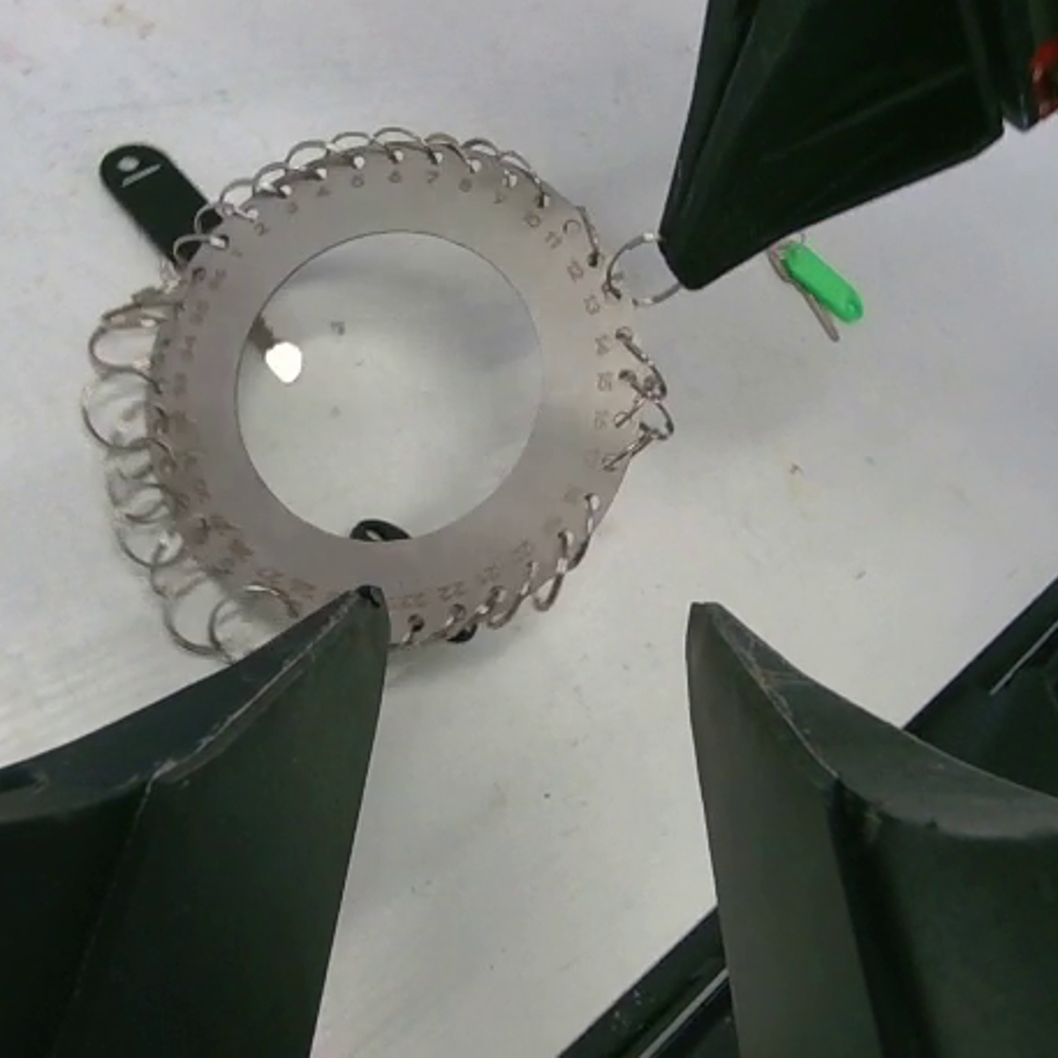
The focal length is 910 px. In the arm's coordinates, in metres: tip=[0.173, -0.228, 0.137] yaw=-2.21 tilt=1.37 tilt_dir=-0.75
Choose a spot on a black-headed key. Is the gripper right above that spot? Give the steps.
Black-headed key: pixel (149, 190)
Spot straight below the gripper: (331, 750)
Gap right in the image ≈ -0.079 m
Gap up in the image ≈ 0.162 m
Image right, in the arm's axes = (cos(yaw), sin(yaw)) = (cos(-2.21), sin(-2.21)) = (-0.597, -0.803)
Image up, in the arm's axes = (-sin(yaw), cos(yaw)) = (0.803, -0.597)
Move = gap right × image right + gap up × image up = -0.079 × (-0.597, -0.803) + 0.162 × (0.803, -0.597) = (0.177, -0.033) m
Target = tip + move = (0.173, -0.228) + (0.177, -0.033) = (0.350, -0.261) m
Distance to move = √(0.177² + (-0.033)²) = 0.180 m
Lined up (within 0.02 m)? 0.180 ≥ 0.02, so no
